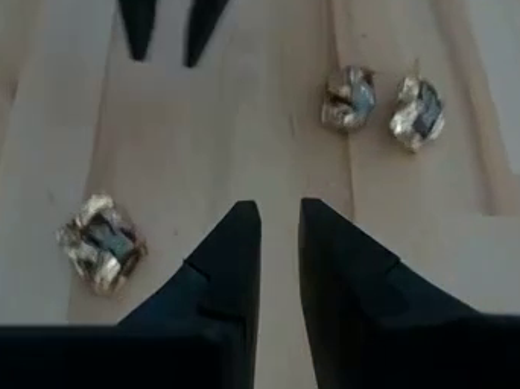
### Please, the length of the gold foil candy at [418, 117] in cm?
4.0 centimeters

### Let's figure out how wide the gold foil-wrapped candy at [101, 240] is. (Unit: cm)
3.2 centimeters

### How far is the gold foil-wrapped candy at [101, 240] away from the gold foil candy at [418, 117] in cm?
17.4 centimeters

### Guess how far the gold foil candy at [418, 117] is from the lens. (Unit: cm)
26.3 centimeters

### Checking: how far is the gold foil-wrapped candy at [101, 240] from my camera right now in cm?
22.5 centimeters

